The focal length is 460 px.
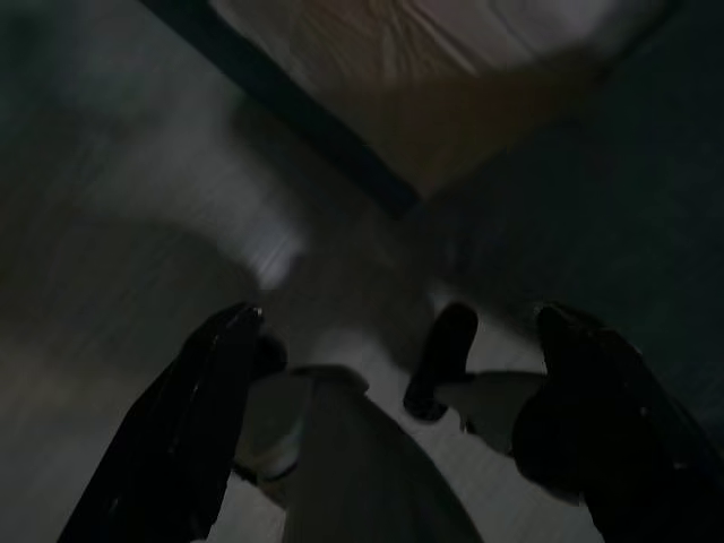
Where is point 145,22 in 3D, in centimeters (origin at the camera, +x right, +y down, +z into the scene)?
(-26.5, -29.7, 54.6)

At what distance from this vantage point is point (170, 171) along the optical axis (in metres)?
0.563

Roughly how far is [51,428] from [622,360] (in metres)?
0.638

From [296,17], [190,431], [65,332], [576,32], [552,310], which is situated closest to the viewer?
[190,431]

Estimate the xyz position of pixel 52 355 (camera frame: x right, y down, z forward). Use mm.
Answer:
(-364, 99, 529)

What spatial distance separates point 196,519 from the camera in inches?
2.74

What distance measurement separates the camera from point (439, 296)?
2.218 ft

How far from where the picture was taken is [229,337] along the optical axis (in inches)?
3.39

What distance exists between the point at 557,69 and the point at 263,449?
273 millimetres

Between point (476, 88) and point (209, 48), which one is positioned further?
point (209, 48)

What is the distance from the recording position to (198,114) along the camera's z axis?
1.889 ft

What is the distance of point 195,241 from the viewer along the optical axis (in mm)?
575

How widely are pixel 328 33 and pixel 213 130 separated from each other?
0.978 ft

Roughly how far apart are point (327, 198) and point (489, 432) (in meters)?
0.352

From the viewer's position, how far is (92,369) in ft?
1.783

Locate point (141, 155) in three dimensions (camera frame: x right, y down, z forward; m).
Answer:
(-0.273, -0.139, 0.555)

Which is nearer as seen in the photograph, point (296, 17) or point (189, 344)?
point (189, 344)

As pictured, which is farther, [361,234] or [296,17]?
[361,234]

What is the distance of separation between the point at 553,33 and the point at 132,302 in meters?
0.520

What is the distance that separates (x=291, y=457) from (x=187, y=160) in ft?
1.408

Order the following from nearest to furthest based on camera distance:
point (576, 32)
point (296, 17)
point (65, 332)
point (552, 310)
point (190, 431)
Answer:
1. point (190, 431)
2. point (552, 310)
3. point (576, 32)
4. point (296, 17)
5. point (65, 332)

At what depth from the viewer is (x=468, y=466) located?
0.711 meters

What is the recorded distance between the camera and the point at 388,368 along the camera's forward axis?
662 millimetres
